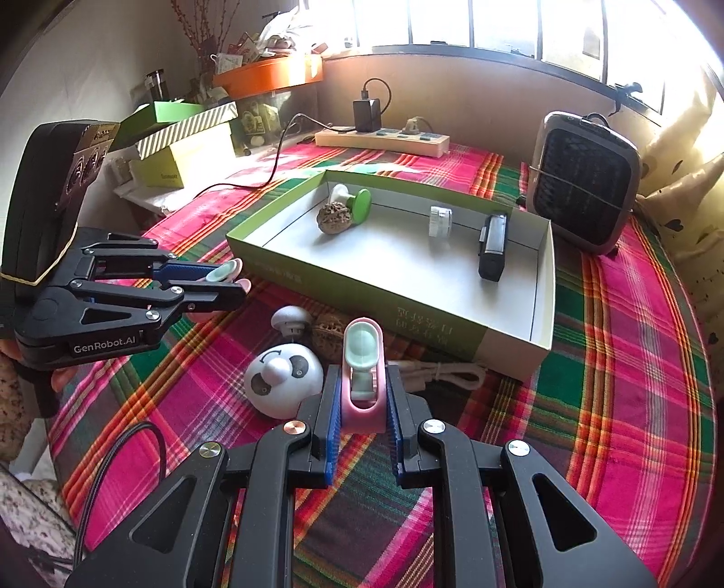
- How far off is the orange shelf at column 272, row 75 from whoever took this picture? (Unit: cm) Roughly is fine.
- 42 cm
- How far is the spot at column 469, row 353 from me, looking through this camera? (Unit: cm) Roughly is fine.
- 15 cm
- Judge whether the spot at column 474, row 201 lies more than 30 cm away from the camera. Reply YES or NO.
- NO
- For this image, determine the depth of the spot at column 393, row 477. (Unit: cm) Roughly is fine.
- 12 cm
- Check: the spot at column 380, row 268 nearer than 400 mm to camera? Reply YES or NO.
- YES
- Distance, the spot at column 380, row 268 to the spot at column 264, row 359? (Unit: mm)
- 115 mm
